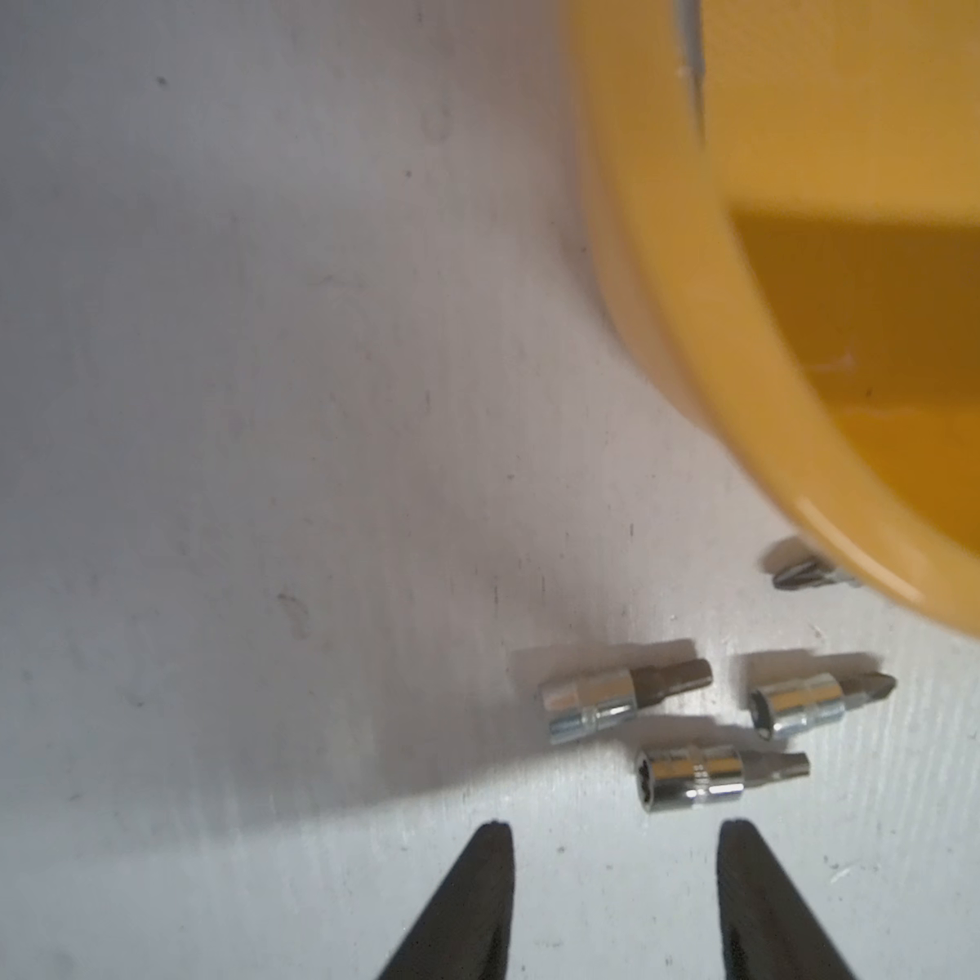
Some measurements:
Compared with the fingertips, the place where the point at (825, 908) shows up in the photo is lower.
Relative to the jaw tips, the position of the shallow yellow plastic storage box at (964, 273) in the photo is higher.
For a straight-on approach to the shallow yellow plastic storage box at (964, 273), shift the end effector 0.076 m to the right and 0.078 m up.
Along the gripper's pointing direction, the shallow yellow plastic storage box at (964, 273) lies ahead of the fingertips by 0.052 m.
